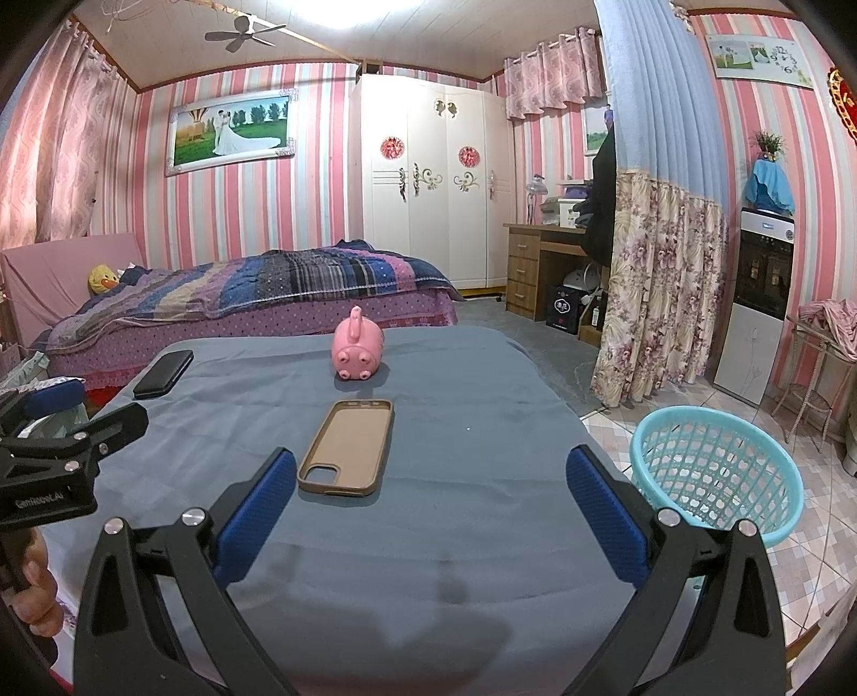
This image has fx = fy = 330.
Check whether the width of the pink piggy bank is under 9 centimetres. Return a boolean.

true

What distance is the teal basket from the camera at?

33.9 centimetres

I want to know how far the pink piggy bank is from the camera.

44.2 centimetres

